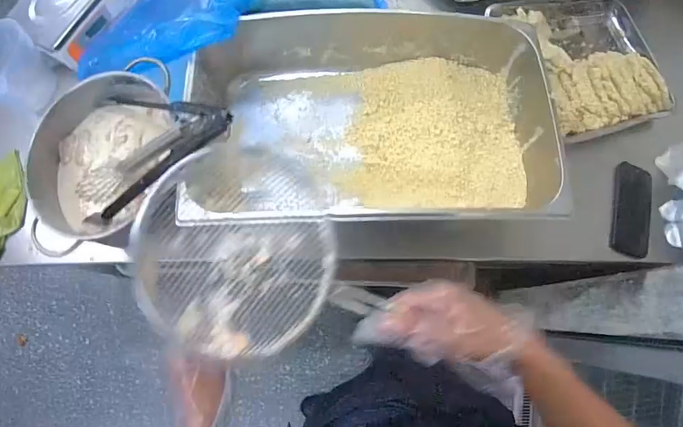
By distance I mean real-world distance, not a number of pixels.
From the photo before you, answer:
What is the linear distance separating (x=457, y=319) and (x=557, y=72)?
0.530 meters

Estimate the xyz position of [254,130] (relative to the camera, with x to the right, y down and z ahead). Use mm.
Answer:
(-138, -135, 692)

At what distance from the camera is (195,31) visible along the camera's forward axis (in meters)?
0.550

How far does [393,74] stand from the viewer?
0.693 meters

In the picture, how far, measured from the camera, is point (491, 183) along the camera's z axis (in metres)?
0.626

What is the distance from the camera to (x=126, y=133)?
1.944 ft

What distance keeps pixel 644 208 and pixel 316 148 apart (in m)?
0.588

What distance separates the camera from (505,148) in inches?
25.58

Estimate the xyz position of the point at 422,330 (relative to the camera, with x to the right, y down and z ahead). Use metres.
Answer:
(0.073, 0.103, 0.378)

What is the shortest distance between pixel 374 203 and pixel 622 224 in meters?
0.450

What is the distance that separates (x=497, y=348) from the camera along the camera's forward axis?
349 millimetres

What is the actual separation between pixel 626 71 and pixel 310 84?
22.87 inches

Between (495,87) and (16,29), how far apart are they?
0.833 m

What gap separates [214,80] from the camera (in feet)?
2.143

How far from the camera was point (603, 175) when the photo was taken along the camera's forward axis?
0.695 m

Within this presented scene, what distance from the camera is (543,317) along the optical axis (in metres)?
1.014

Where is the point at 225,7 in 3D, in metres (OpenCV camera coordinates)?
(-0.162, -0.304, 0.576)
